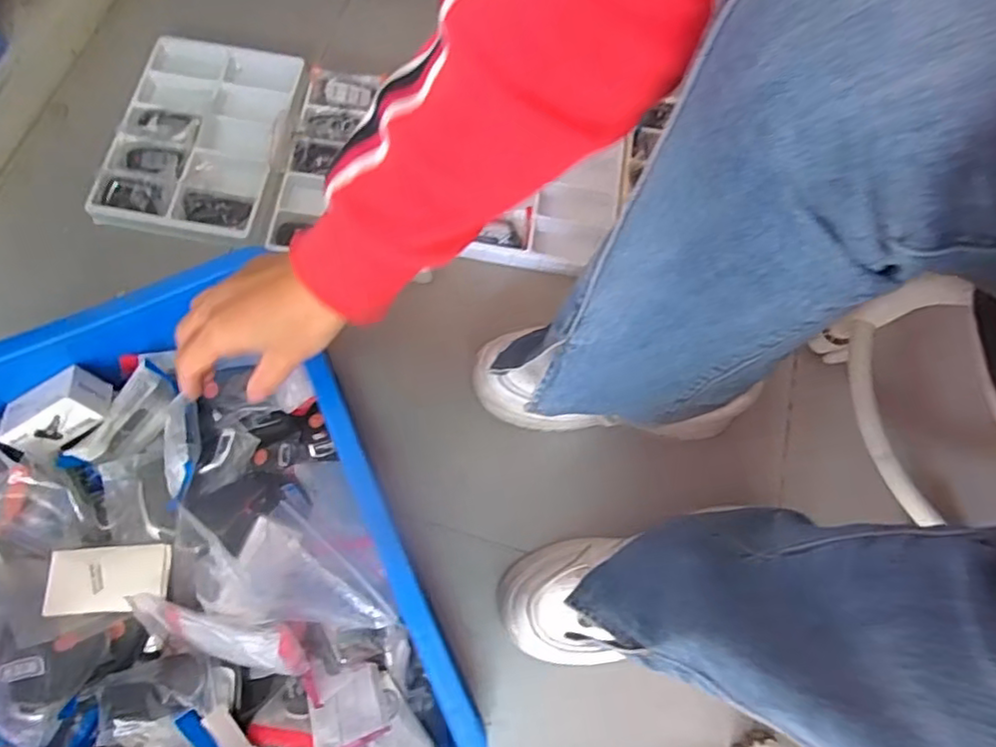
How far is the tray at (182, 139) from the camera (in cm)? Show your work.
Edges: (234, 46), (164, 229)
Physical size ≈ 21.1 cm
Apparent size = √((234 - 164)² + (229 - 46)²) = 196 px
Focal length ≈ 600 px
Distance = focal length × physical size / apparent size = 600 × 21.1 / 196 = 64.6 cm
